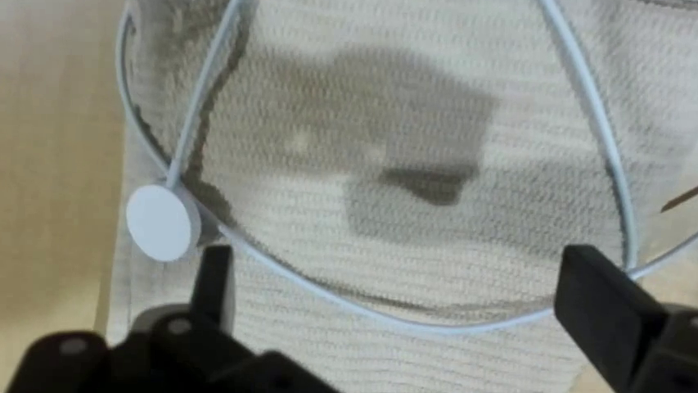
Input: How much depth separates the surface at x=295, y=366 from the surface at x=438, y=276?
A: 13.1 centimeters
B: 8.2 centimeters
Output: A: 13.1 centimeters
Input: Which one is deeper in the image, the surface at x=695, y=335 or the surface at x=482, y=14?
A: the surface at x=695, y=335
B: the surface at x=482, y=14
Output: B: the surface at x=482, y=14
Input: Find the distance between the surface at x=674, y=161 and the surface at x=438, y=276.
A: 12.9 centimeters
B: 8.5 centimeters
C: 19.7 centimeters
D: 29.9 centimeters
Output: B: 8.5 centimeters
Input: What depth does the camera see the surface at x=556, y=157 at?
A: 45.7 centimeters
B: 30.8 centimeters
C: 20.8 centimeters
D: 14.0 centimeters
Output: C: 20.8 centimeters
